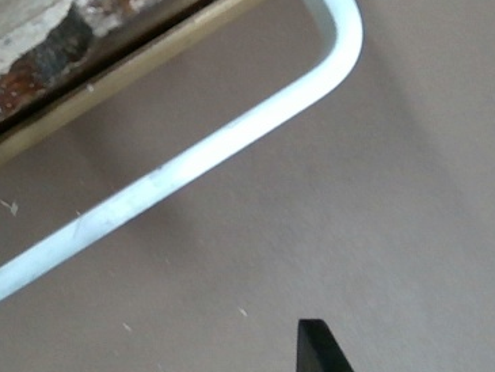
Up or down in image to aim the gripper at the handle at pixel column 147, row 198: up
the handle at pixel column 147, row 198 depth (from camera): 14.3 centimeters
